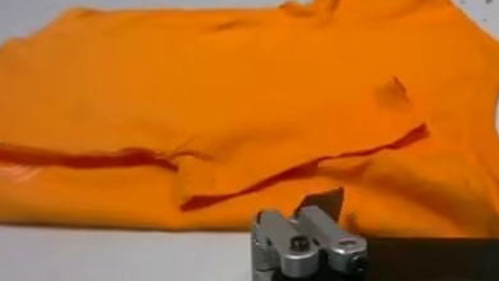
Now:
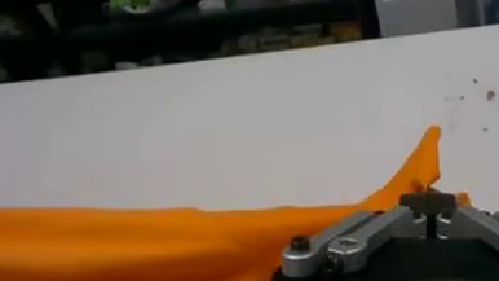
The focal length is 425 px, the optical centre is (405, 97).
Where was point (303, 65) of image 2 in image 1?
out of view
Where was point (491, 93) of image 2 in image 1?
out of view
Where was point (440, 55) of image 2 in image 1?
out of view
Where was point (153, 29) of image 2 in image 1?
out of view
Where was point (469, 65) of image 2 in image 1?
out of view
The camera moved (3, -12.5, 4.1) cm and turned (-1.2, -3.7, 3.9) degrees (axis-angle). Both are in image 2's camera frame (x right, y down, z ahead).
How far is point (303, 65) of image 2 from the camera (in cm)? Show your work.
Same point in image 1: out of view, so can't triangulate
Estimated depth ~ 55.5 cm
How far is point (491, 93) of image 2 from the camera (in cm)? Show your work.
Same point in image 1: out of view, so can't triangulate
Estimated depth ~ 43.4 cm
